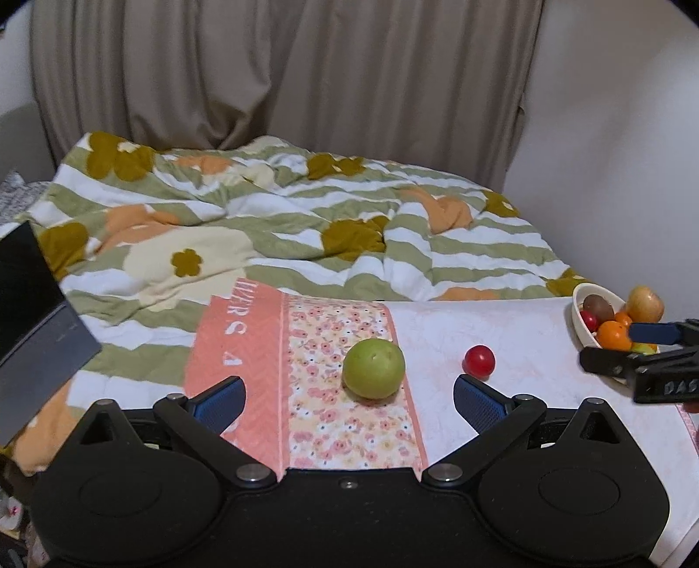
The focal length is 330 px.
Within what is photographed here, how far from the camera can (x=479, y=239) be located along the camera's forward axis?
894 millimetres

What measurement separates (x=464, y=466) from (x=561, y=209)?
1.291 meters

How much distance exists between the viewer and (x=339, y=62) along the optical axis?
1017mm

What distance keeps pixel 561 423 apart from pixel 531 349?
303mm

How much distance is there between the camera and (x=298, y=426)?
0.245 meters

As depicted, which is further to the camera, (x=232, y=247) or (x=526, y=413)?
(x=232, y=247)

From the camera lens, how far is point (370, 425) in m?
0.255

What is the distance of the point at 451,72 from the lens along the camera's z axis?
3.475 ft

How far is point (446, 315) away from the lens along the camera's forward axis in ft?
1.199

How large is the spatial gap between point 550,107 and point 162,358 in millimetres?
1497

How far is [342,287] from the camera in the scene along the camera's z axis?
24.29 inches

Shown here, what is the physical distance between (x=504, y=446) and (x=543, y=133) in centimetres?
142.3

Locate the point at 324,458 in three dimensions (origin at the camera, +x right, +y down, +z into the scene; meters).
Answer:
(-0.019, 0.116, 0.228)

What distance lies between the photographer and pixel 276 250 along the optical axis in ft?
2.239

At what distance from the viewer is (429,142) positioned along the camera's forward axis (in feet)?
4.324

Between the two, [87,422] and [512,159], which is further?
[512,159]

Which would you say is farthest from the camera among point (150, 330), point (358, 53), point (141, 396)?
point (358, 53)

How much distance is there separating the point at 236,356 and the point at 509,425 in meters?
0.238

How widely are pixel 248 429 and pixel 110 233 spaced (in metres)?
0.670

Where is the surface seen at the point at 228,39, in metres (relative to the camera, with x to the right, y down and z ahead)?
(-0.416, -0.910, 0.784)

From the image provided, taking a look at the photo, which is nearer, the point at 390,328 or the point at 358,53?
the point at 390,328

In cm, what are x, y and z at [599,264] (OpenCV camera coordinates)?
(85.0, -13.7, 86.6)

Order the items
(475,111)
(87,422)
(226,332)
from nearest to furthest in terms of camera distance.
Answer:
(87,422) → (226,332) → (475,111)
